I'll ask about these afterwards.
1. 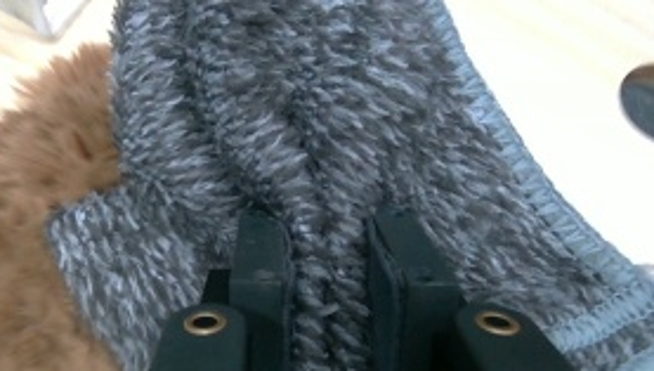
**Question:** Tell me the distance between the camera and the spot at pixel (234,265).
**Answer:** It's 8 cm away.

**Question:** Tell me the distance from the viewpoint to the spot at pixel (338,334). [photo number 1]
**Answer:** The spot at pixel (338,334) sits about 9 cm away.

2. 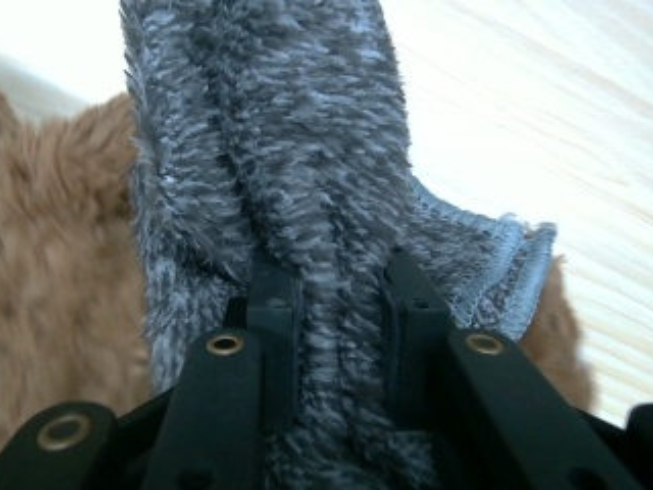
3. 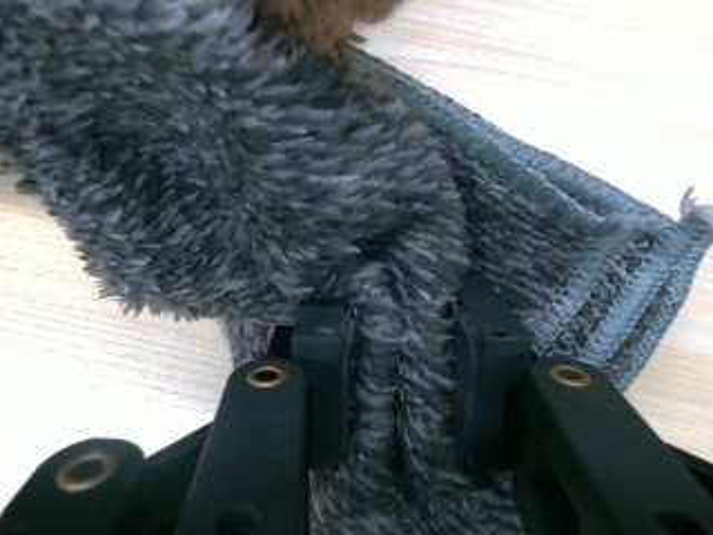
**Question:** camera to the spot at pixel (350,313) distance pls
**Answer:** 9 cm from the camera.

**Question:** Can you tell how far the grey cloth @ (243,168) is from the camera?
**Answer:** 8 cm, roughly.

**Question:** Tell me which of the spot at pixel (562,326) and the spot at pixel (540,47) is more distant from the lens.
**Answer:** Farther: the spot at pixel (540,47)

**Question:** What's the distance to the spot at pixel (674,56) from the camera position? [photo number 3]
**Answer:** It's about 16 cm away.

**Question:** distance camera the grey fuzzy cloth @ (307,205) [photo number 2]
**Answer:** 9 cm.

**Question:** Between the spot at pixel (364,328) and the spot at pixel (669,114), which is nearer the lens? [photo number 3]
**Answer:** Pretty sure it's the spot at pixel (364,328).

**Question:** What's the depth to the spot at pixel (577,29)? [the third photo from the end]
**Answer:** Looks like 30 cm.

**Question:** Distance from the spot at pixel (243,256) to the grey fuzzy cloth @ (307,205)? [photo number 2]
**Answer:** Close to 2 cm.

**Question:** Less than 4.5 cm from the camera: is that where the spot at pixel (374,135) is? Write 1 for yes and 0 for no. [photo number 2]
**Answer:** 0

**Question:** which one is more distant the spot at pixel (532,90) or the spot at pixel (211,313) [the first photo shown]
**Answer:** Looks like the spot at pixel (532,90).

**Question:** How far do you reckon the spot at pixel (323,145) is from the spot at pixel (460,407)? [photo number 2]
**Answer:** Roughly 6 cm.

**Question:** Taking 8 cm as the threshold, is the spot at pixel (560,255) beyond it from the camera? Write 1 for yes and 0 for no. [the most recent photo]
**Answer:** 1

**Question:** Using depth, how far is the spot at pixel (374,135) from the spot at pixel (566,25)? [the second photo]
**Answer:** I'd say 22 cm.

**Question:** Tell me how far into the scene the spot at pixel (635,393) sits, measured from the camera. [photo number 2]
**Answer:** Close to 23 cm.

